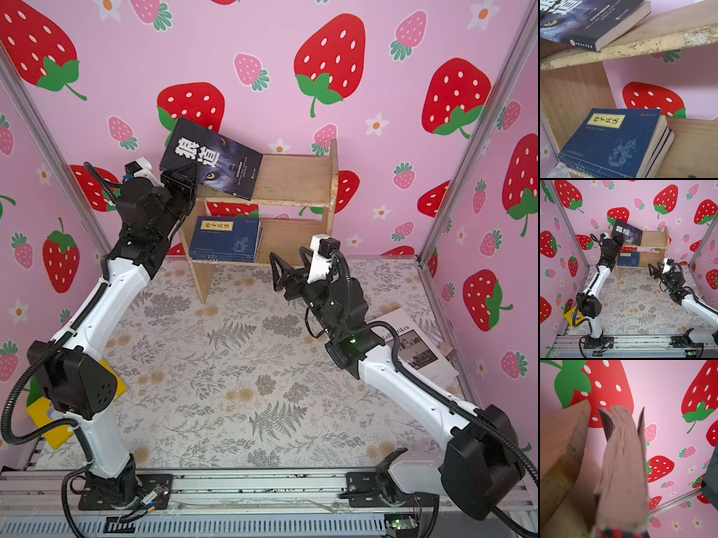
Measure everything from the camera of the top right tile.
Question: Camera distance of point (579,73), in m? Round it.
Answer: 0.44

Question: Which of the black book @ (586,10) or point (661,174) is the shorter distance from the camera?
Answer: black book @ (586,10)

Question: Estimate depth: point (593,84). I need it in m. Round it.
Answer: 0.48

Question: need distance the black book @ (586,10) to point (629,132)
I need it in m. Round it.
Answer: 0.21

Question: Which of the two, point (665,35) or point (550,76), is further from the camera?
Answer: point (550,76)

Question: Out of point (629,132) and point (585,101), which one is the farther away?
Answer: point (585,101)

